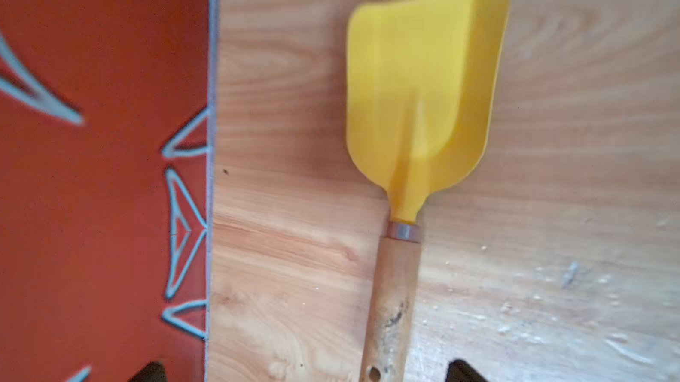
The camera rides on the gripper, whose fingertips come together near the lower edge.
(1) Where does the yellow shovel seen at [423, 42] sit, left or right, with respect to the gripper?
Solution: Right.
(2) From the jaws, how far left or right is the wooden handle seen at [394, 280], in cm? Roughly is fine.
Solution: 5 centimetres right.
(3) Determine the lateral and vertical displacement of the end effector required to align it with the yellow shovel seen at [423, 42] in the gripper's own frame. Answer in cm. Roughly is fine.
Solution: 6 centimetres right; 9 centimetres up.
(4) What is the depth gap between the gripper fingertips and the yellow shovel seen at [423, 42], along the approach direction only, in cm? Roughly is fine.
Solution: 10 centimetres.
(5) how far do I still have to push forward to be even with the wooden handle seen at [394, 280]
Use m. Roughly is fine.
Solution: 0.05 metres.
